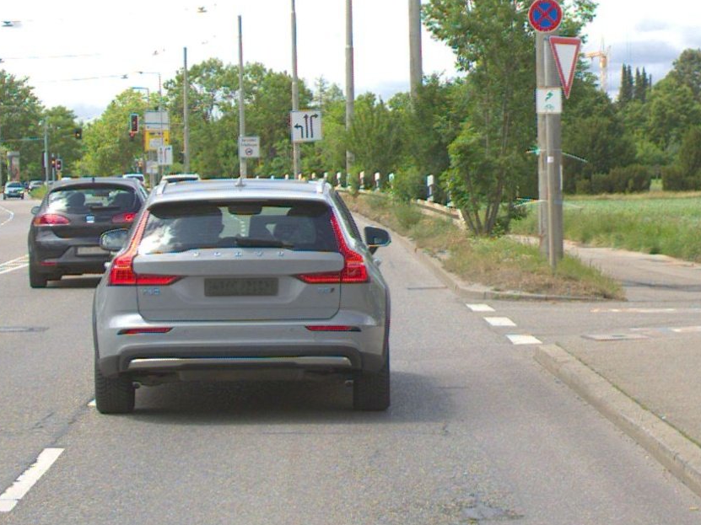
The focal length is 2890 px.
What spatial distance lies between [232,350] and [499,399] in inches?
138

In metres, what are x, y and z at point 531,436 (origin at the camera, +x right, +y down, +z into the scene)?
(1.07, 1.03, 17.17)

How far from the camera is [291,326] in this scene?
16.8 m

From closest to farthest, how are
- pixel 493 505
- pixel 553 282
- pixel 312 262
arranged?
pixel 493 505 → pixel 312 262 → pixel 553 282

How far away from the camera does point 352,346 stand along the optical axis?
16.8 m

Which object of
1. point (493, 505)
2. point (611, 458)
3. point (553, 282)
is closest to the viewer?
point (493, 505)

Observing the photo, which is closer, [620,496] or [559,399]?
[620,496]

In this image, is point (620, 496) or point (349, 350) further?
point (349, 350)

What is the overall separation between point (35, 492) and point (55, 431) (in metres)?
3.33

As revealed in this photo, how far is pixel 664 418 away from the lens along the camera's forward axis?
667 inches

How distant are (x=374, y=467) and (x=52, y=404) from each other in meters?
4.84

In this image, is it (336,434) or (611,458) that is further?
(336,434)

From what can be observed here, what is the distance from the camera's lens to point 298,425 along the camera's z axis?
18.0m

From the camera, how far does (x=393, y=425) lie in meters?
17.6

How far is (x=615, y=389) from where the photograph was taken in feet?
62.9

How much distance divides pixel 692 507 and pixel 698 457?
4.53 feet

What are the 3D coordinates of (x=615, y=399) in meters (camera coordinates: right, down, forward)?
(1.71, 0.88, 18.74)

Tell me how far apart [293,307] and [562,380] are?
5.16 metres

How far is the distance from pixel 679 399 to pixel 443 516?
5107 millimetres

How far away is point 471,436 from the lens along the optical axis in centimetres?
1728

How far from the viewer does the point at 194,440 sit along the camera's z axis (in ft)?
55.8

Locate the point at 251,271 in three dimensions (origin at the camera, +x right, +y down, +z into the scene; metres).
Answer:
(-0.57, 0.06, 16.77)

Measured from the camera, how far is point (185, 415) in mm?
18811
